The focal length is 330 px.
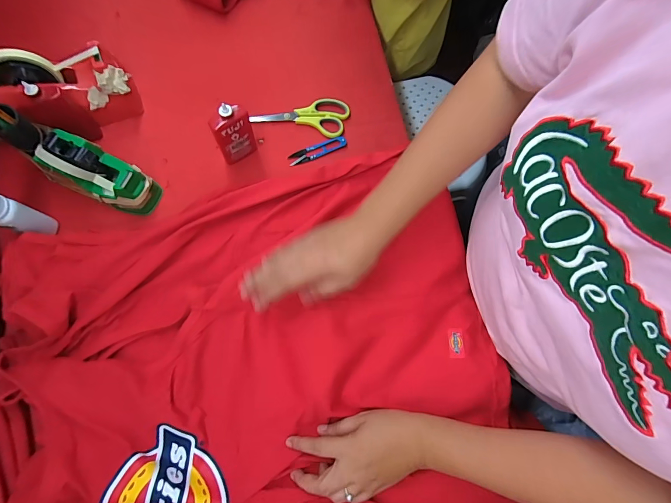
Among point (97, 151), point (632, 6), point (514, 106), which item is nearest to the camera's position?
point (632, 6)

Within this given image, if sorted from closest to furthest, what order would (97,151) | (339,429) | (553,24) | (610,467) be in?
(553,24)
(610,467)
(339,429)
(97,151)

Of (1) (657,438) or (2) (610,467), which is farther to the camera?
(2) (610,467)

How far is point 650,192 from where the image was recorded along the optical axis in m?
0.18

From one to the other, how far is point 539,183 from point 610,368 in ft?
0.42

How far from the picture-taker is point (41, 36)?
0.62m

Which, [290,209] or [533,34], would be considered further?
[290,209]

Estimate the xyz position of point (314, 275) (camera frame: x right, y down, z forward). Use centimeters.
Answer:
(-2.5, 2.8, 40.2)

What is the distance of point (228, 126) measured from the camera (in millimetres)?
473

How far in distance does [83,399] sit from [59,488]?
0.09m

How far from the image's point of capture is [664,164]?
171 millimetres

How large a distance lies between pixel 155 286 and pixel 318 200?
0.26 metres

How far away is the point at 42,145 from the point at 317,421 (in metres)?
0.53

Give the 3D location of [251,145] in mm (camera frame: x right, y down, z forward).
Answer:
(-138, -173, 544)

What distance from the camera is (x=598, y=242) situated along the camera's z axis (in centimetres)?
21.0

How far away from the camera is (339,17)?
66.7cm

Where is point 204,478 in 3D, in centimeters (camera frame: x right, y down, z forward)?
(-16.2, 28.1, 41.3)

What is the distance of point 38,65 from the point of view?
0.47m

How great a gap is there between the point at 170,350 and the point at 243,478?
7.34 inches

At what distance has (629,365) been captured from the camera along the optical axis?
0.20 m

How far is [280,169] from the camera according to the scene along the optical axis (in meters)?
0.56

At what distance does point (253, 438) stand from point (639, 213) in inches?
18.12

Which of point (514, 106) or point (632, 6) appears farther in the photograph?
point (514, 106)
